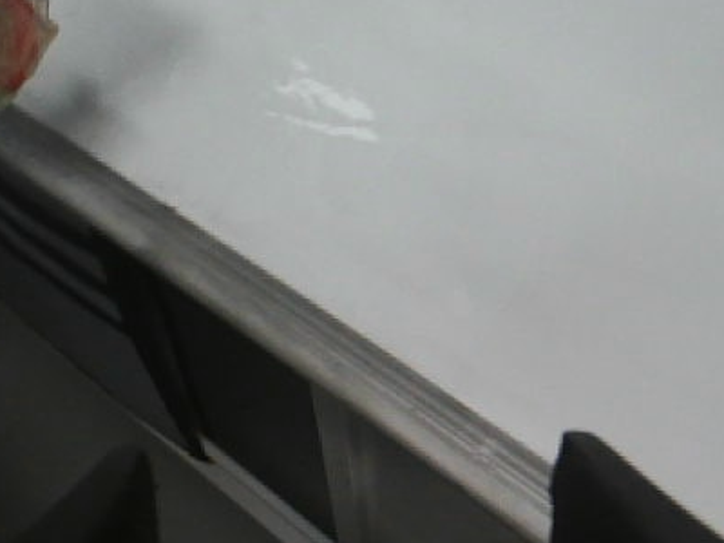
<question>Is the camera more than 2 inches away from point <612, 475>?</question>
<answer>Yes.</answer>
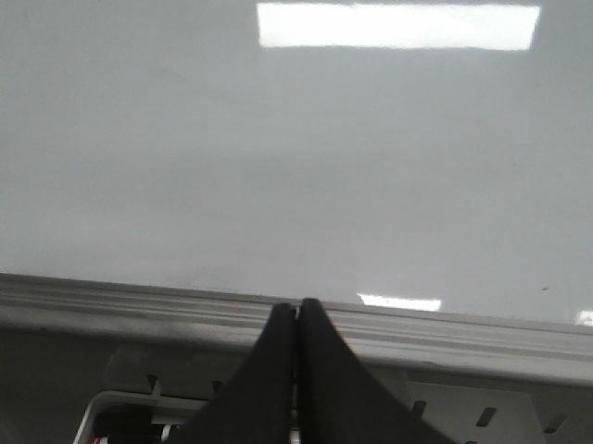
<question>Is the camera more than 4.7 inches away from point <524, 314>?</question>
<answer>Yes.</answer>
